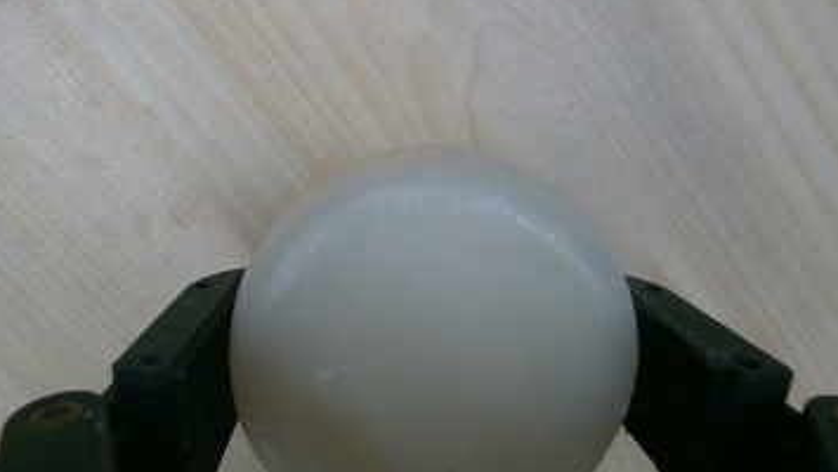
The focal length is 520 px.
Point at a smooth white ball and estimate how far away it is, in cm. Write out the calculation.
Position in the image: (433, 345)
Endpoints: (232, 348), (636, 348)
Span in the image = 636 − 232 = 404 px
Physical span ≈ 6.3 cm
Depth = focal length × physical span ÷ span in the image = 520 × 6.3 ÷ 404 = 8.1 cm
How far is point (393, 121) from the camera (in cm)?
11.7
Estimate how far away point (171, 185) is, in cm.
11.9
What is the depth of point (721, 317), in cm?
13.3
